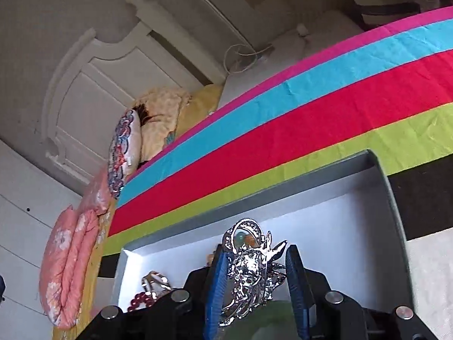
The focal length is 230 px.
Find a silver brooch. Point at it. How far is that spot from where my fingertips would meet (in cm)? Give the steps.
Where the fingertips would meet: pixel (258, 260), depth: about 12.9 cm
Silver brooch: pixel (249, 279), depth: about 11.8 cm
Forward = object depth - fingertip depth = 11.8 - 12.9 = -1.1 cm
Right of the fingertips: about -0.5 cm
Down from the fingertips: about 0.7 cm
Distance = sqrt(forward^2 + right^2 + down^2) = sqrt((-1.1)^2 + (-0.5)^2 + 0.7^2) = 1.4 cm
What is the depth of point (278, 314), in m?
0.128
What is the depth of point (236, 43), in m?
0.800
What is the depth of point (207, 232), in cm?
19.7
